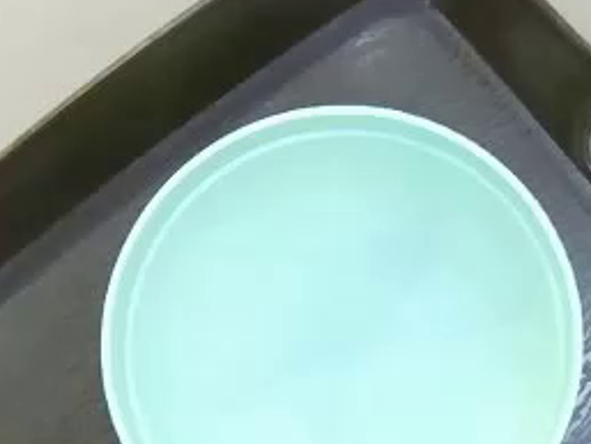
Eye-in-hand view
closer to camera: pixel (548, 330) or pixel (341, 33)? Pixel (548, 330).
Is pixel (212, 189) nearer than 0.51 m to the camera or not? Yes.
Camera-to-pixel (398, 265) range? 0.227 m.
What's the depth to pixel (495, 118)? 0.256 m.
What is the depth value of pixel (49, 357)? 0.258 m.
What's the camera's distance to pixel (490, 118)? 0.257 m.
